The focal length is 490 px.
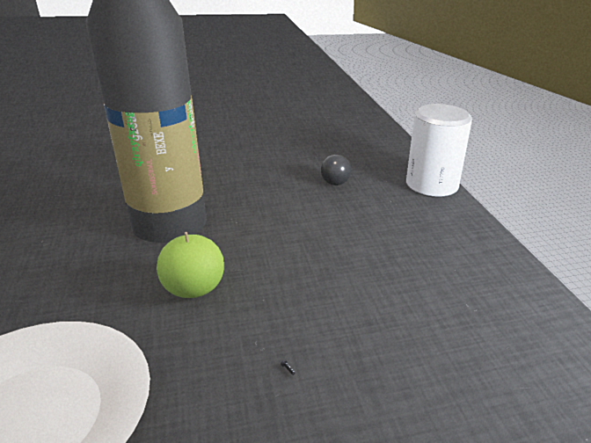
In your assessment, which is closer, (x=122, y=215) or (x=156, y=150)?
(x=156, y=150)

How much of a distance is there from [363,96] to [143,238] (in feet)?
2.008

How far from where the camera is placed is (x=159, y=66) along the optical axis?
481 mm

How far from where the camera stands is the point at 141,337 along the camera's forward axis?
0.456m

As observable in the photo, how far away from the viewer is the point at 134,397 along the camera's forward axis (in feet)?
1.257

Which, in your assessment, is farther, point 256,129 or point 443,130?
point 256,129

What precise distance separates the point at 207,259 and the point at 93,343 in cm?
11.7

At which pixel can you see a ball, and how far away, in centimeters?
[336, 170], 66.8 centimeters

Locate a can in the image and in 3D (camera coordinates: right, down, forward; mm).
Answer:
(438, 149), at (185, -93, 625)

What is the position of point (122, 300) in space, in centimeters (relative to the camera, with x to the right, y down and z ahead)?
(-16.8, 7.7, 49.9)

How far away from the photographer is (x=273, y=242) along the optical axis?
0.580 meters

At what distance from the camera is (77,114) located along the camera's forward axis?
92.3cm

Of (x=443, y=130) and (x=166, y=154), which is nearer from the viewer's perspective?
(x=166, y=154)

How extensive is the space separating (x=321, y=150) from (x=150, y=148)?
13.29 inches

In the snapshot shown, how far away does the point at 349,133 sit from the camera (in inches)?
33.75

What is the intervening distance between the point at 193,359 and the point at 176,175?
8.08 inches

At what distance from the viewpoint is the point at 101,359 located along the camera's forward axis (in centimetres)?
42.2

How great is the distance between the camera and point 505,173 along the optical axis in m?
2.370

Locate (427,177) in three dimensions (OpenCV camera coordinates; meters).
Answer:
(0.178, -0.060, 0.650)
